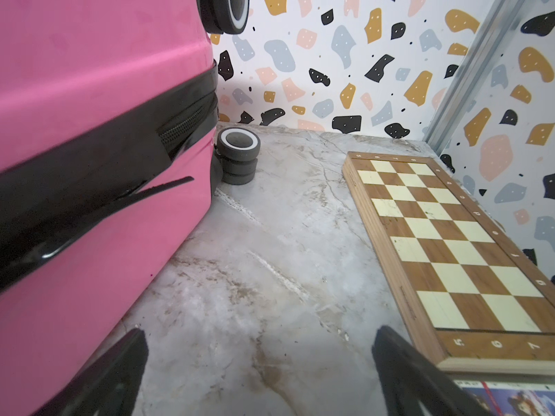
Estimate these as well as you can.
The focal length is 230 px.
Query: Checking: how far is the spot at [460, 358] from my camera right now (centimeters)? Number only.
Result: 15.6
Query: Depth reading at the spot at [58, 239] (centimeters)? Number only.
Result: 8.7
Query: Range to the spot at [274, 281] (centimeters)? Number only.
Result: 21.0
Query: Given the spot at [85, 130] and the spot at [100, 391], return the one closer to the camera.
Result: spot at [100, 391]
